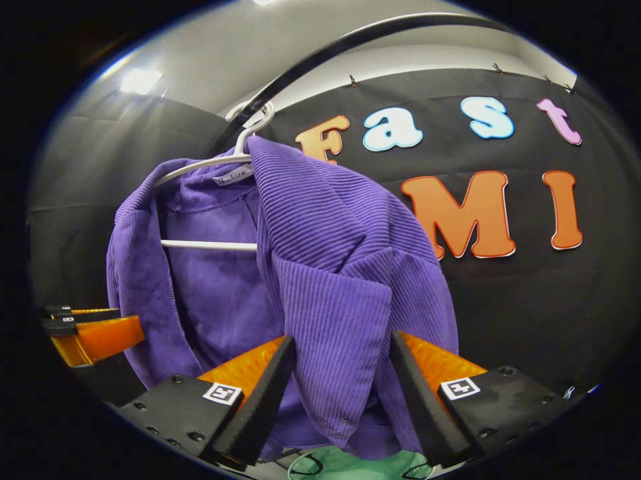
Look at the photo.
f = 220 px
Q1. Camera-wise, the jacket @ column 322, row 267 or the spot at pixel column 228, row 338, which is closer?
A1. The closer one is the jacket @ column 322, row 267.

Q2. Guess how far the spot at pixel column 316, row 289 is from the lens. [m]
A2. Close to 0.138 meters.

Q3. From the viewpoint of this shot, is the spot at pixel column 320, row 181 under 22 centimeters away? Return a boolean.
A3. True

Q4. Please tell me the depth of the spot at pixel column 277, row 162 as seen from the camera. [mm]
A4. 167 millimeters from the camera.

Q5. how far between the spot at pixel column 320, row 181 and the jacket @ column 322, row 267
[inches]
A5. roughly 3.1 inches

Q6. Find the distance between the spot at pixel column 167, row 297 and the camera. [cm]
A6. Close to 17.9 centimeters.

